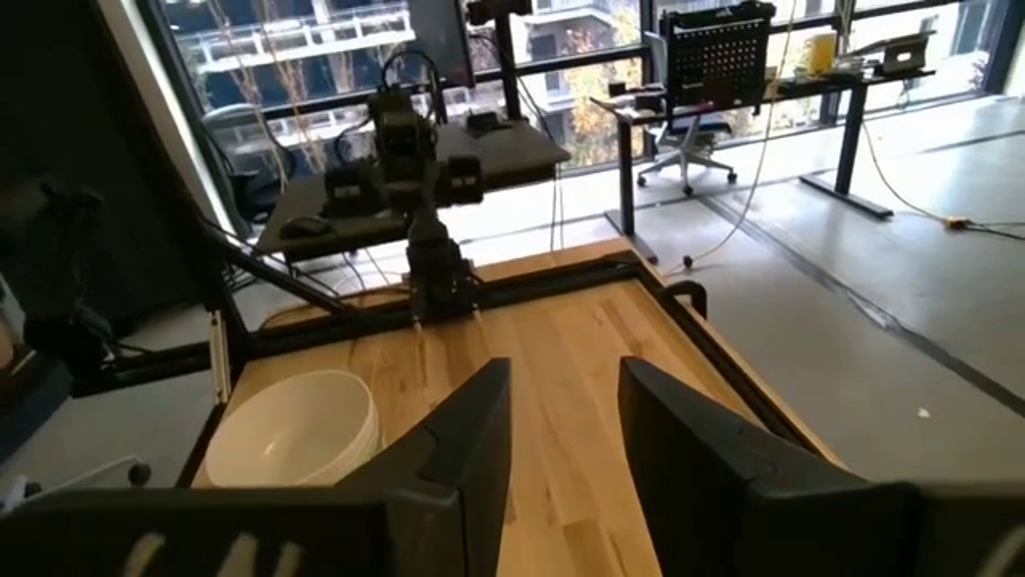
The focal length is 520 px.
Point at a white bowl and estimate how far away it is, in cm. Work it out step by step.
Pixel: (300, 433)
Opposite edges: (217, 430), (379, 426)
Size in the image = sqrt((379 - 217)^2 + (430 - 426)^2) = 162 px
Real size: about 15.6 cm
Distance from the camera = focal length * real size / size in the image = 520 * 15.6 / 162 = 50.1 cm
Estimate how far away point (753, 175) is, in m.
3.723
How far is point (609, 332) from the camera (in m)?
0.852
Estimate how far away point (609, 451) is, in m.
0.637
